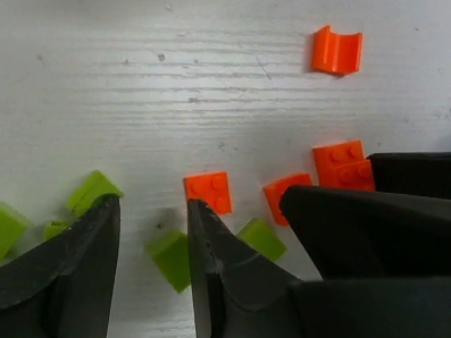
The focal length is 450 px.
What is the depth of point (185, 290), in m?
0.166
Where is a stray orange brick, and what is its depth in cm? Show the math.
Location: (336, 51)
Opposite edges: (313, 47), (361, 54)
Apparent size = √((361 − 313)² + (54 − 47)²) = 49 px
True size ≈ 1.8 cm
Distance = focal length × true size ÷ apparent size = 450 × 1.8 ÷ 49 = 16.5 cm
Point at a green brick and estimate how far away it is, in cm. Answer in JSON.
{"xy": [3, 224], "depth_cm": 13.9}
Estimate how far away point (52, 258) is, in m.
0.093
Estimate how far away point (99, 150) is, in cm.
16.1
